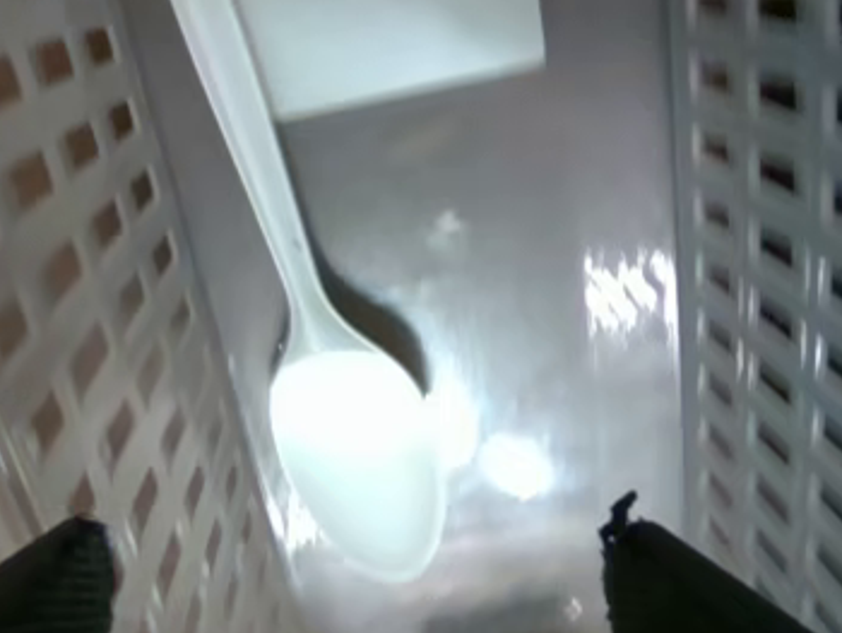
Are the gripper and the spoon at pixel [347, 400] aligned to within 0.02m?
nope
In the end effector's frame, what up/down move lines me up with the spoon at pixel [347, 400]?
down: 0.034m
